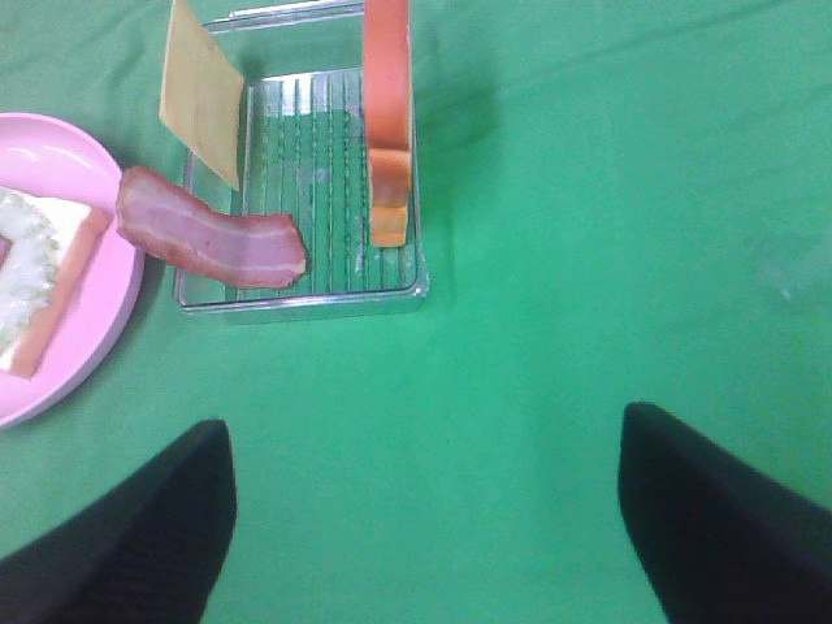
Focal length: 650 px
To reach the horizontal middle of the picture, the bacon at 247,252 must slide right.
Comparing the pink plate at 50,159 and the bread slice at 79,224, the object at the smaller distance from the gripper's fingertips is the bread slice.
